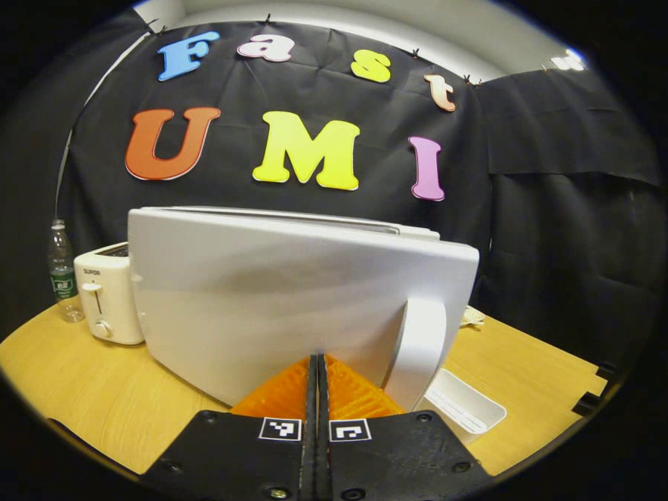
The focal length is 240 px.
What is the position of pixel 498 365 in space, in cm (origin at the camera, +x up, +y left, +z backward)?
(-24.8, -32.1, -32.3)

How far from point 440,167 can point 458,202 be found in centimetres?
18.2

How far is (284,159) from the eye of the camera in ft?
2.182

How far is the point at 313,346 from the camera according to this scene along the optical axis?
0.142m

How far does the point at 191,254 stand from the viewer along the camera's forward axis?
15.4cm

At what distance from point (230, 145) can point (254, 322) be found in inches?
26.21

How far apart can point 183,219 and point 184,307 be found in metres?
0.084

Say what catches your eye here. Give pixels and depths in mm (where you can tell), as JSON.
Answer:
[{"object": "white toaster", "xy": [104, 294]}, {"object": "water bottle", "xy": [61, 267]}, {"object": "white tray", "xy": [464, 406], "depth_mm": 205}]

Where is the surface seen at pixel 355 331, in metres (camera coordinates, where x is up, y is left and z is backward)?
(-0.055, -0.013, -0.134)

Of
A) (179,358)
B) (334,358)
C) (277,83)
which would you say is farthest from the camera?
(277,83)

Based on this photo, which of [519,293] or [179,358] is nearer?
[179,358]

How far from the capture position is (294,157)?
67.4 centimetres

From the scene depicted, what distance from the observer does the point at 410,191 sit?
794 millimetres

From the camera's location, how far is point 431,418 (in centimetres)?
6.4

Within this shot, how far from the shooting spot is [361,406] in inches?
3.38

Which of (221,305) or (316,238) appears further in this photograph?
(221,305)

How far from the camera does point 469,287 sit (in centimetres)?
11.8

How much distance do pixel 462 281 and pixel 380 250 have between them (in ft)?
0.169
